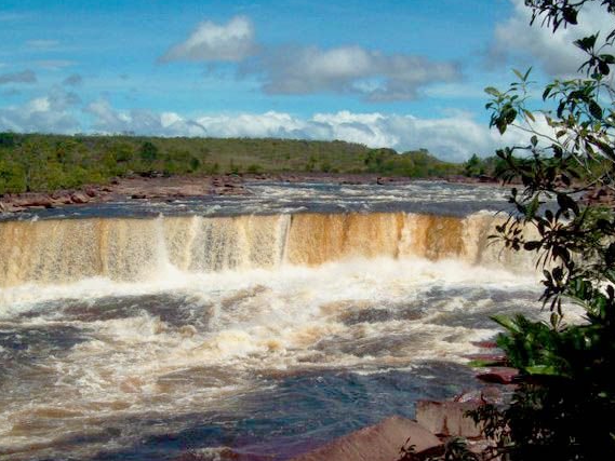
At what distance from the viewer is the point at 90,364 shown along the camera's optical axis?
38.4ft

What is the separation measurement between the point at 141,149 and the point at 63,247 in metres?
36.7

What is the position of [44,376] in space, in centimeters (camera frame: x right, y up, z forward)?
(-368, -204, 1101)

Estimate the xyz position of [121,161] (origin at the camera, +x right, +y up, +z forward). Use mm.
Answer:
(-9899, 3685, 42137)

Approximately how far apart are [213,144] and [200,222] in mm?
59680

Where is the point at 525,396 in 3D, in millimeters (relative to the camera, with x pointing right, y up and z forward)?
(834, -637, 3062)

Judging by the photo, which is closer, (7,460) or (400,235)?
(7,460)

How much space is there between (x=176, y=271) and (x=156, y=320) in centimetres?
406

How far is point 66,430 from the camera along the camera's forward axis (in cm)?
874

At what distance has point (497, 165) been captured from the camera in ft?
10.3

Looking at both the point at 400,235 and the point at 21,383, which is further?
the point at 400,235

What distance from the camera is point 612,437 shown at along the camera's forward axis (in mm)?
2558

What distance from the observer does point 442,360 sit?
1153cm

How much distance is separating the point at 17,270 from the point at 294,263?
21.3 ft

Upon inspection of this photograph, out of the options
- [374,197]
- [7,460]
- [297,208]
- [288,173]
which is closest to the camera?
[7,460]

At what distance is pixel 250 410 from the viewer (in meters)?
9.42

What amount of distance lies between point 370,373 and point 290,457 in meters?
3.46

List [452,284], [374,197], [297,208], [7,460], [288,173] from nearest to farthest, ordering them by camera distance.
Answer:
[7,460], [452,284], [297,208], [374,197], [288,173]

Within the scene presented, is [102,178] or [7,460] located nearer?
[7,460]

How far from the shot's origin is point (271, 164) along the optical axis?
203 feet

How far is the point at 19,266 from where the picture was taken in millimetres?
18353

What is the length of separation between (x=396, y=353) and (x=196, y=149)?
6198 cm

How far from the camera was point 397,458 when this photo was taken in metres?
5.81
